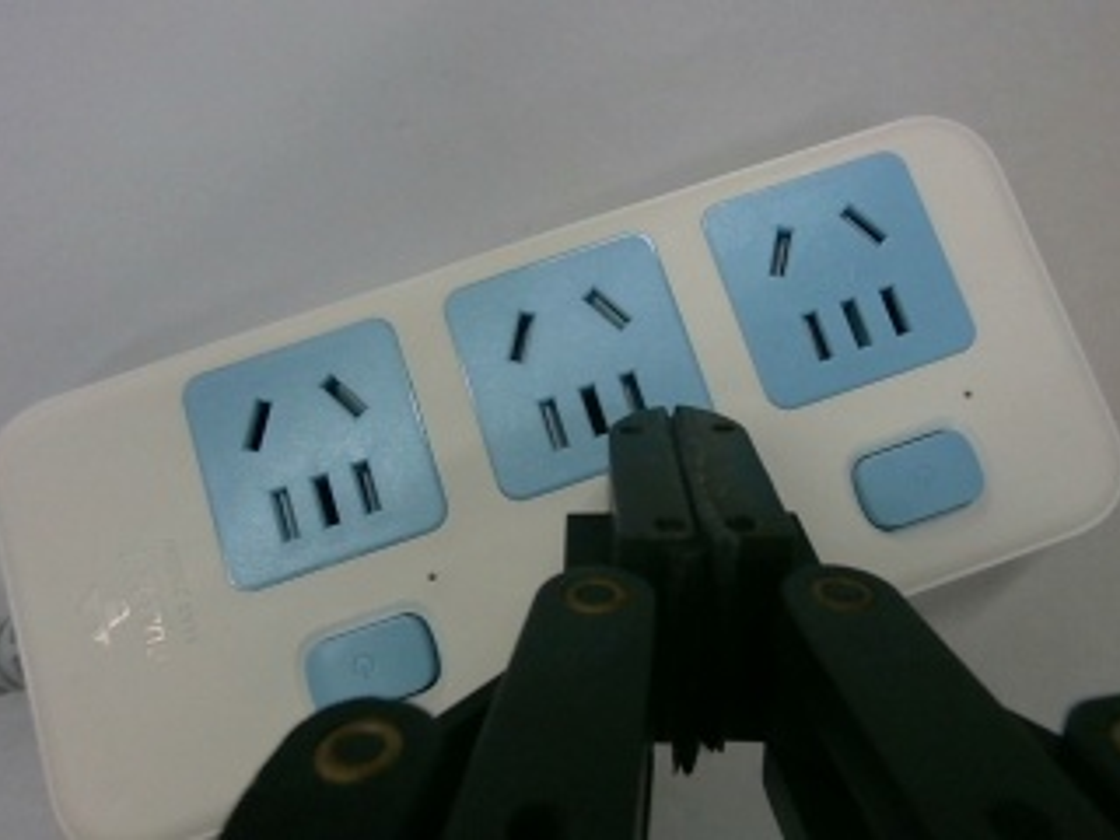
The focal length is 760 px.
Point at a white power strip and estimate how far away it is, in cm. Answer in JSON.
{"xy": [568, 474], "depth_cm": 11.2}
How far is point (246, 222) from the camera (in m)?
0.151
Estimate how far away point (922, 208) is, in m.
0.118
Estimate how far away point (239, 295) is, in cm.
14.9
